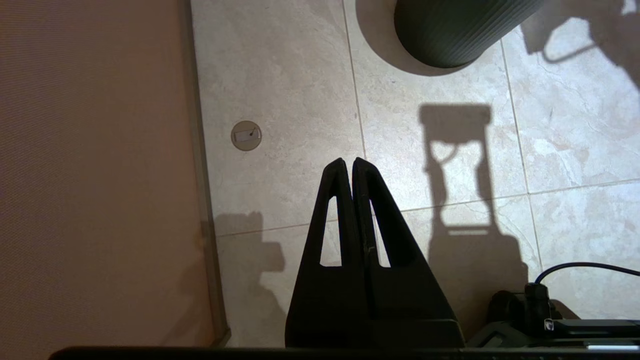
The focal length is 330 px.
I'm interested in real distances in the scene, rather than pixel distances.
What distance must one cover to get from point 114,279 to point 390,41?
1.995 feet

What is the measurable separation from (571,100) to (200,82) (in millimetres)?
733

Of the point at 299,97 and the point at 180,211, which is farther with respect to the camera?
the point at 299,97

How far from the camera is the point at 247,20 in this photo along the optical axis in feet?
2.12

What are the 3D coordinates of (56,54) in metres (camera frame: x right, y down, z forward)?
(-0.222, -0.112, 0.282)

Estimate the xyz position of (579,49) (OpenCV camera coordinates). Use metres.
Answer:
(0.529, -0.273, 0.649)

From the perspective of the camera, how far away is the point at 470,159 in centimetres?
63.2

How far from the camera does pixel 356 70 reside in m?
0.64

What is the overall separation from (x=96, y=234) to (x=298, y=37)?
0.51 meters

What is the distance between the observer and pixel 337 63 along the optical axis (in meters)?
0.64

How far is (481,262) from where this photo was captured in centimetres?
61.8

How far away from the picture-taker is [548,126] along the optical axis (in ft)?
2.09

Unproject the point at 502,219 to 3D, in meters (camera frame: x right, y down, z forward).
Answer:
(0.358, 0.066, 0.624)

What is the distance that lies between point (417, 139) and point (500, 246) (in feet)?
0.85

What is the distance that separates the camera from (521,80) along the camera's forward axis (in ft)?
2.11

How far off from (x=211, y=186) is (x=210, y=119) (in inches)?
5.12

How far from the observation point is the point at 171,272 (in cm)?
44.4

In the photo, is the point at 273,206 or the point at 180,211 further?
the point at 273,206

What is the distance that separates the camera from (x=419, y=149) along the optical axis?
2.075 ft

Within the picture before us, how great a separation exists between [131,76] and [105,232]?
19.3 cm
